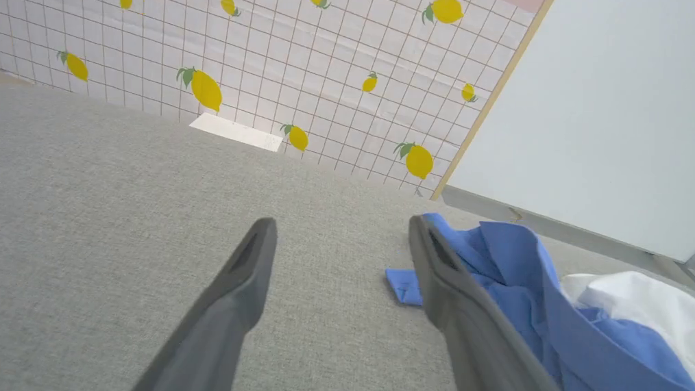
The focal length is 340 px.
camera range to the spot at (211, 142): 36.8 centimeters.
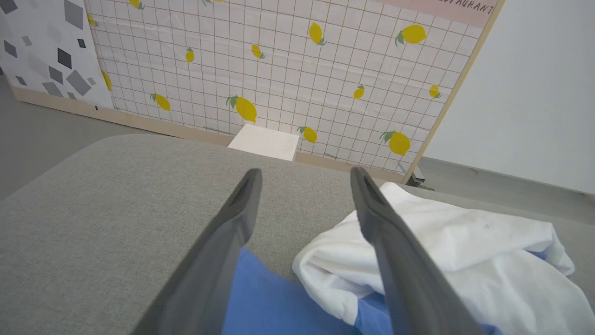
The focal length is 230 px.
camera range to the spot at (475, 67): 83.1 centimeters.
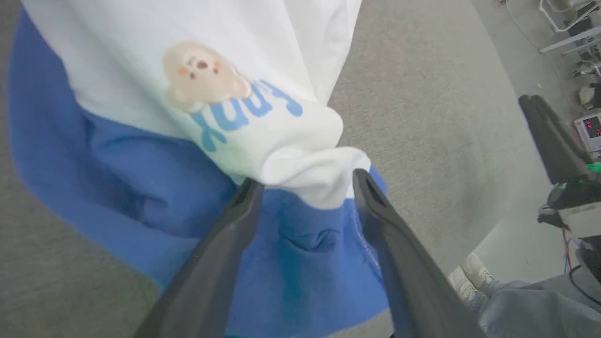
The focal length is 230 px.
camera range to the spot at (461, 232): 23.3 centimeters.
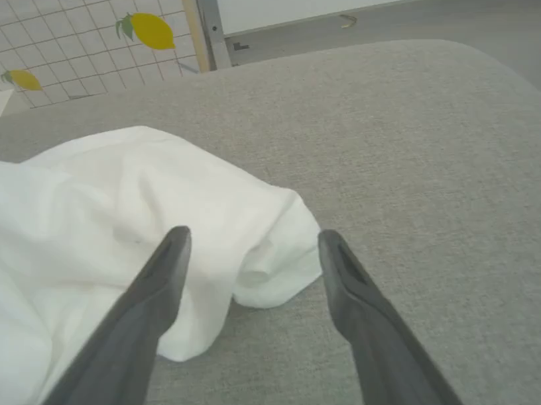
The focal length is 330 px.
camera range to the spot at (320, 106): 27.4 centimeters.
